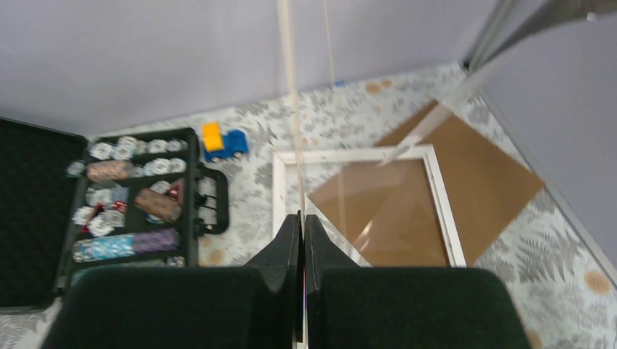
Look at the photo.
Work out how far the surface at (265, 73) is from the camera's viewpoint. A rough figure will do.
About 27 in.
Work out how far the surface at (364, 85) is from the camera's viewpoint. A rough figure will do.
About 31 in.
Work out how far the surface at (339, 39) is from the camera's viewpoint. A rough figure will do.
About 26 in.
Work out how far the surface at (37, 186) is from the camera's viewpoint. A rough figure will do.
About 22 in.
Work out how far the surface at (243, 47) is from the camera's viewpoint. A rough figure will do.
About 24 in.
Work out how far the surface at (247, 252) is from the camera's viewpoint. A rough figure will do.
About 23 in.
